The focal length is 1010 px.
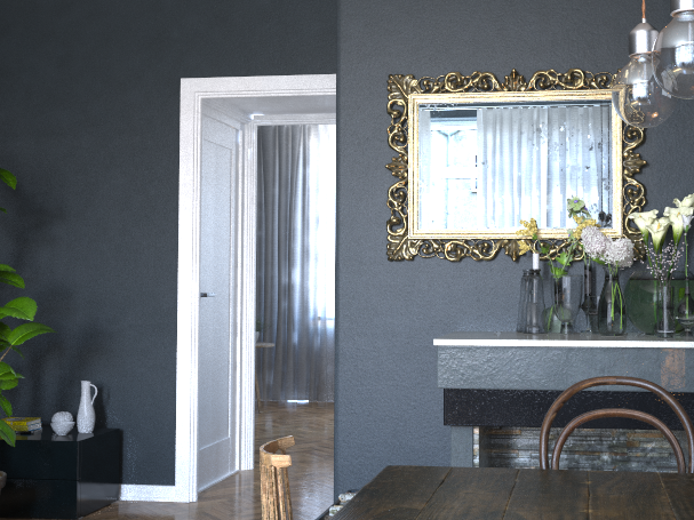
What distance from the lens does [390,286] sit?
4.18 m

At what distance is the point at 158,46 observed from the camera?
5.67m

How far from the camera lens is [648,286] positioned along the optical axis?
12.0ft

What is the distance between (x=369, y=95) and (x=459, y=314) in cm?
98

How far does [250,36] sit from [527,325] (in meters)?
2.55

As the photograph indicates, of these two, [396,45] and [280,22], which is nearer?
[396,45]

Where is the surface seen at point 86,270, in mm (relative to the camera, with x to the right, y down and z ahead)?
(-1423, 54, 5728)

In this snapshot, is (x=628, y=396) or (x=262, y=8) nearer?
(x=628, y=396)

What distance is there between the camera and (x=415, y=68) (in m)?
4.18

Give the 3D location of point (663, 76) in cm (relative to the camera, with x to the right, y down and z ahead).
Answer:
(44, -26, 138)

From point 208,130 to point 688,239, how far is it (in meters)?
3.02

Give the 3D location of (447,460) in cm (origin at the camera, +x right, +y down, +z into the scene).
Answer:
(41, 81, 411)

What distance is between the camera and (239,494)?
5705mm

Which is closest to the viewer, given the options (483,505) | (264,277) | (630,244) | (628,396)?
(483,505)

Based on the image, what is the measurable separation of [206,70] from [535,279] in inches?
100

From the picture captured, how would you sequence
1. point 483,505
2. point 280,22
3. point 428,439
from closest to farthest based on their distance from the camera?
point 483,505 < point 428,439 < point 280,22

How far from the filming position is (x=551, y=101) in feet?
13.2

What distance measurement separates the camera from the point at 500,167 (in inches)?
160

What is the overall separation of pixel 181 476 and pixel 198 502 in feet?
0.55

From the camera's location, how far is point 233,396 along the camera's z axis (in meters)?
6.35

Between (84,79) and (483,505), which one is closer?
(483,505)

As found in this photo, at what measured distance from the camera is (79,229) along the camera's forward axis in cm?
574

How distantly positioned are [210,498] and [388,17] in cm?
284
